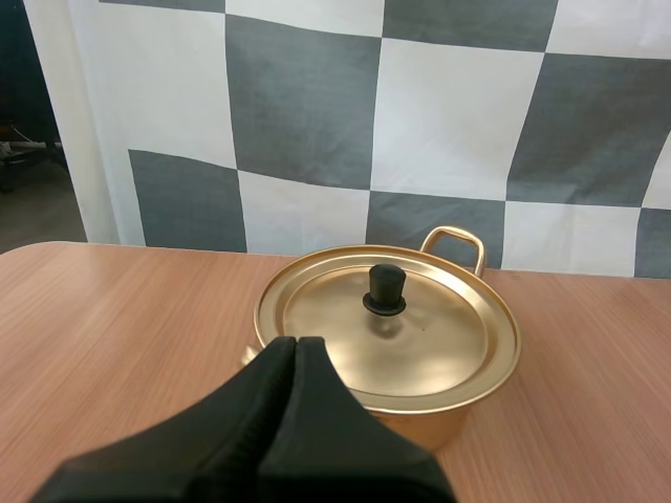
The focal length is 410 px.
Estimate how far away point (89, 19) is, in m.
0.421
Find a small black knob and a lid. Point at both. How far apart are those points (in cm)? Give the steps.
Small black knob: pixel (383, 301), depth ≈ 26.0 cm
Lid: pixel (423, 340), depth ≈ 24.4 cm
Difference in the image plane ≈ 3.1 cm
Depth difference = 26.0 - 24.4 = 1.6 cm
Total distance = √(difference in the image plane² + depth difference²) = √(3.1² + 1.6²) = 3.5 cm
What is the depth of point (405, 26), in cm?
39.8
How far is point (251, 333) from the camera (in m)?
0.346
